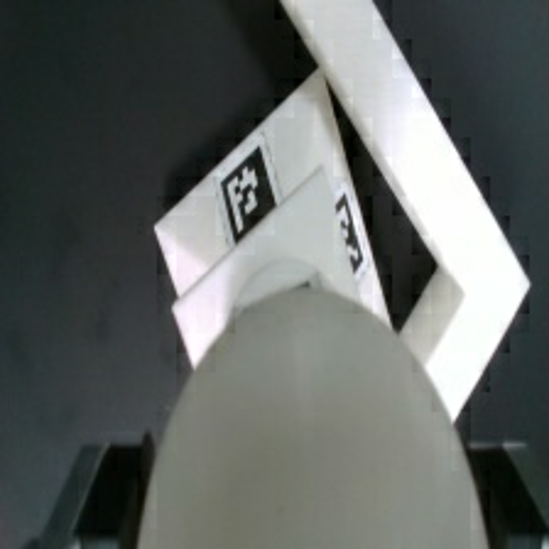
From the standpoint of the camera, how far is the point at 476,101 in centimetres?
18.0

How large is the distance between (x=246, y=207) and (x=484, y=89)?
4.48 inches

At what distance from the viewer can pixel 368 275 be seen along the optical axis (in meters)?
0.152

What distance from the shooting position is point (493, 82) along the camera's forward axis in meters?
0.179

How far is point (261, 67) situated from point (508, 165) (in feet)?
0.392

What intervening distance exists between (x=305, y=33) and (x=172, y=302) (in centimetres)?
9.6

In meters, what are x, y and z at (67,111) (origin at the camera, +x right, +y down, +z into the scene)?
(-0.098, -0.041, 0.180)

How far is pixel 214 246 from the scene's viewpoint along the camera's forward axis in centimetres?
17.4

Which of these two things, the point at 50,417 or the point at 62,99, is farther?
the point at 50,417

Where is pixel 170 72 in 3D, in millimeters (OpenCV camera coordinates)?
(-50, -51, 178)

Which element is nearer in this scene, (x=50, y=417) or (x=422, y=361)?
(x=422, y=361)

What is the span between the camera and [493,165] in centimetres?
18.4

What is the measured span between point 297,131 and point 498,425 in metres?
0.136

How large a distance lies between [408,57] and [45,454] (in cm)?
21.2

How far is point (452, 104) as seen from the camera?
7.09 inches

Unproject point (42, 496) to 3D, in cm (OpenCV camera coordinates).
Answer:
(-12.5, 6.7, 20.6)

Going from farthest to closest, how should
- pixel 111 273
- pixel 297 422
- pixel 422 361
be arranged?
pixel 111 273 → pixel 422 361 → pixel 297 422

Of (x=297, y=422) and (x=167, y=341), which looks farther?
(x=167, y=341)

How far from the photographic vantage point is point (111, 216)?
0.611 feet

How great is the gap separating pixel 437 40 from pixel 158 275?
0.476 ft

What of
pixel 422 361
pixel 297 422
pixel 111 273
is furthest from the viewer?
pixel 111 273

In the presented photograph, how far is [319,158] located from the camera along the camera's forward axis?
16.4cm

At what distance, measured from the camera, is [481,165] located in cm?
18.4
